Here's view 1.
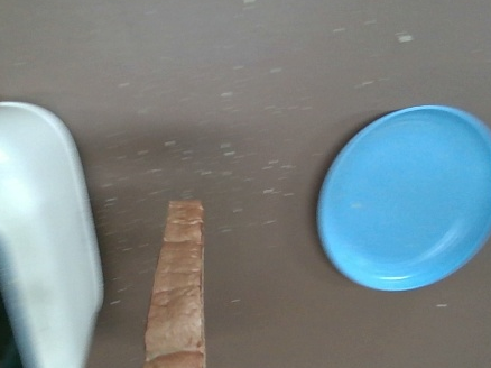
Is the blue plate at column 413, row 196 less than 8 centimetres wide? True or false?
false

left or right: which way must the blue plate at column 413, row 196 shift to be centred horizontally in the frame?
left

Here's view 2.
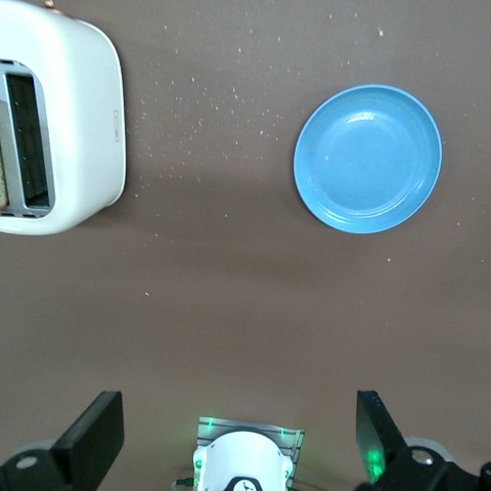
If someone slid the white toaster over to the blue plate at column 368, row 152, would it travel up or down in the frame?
down

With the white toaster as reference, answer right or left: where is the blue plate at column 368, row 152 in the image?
right

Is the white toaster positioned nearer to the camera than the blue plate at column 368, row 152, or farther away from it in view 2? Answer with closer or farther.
closer

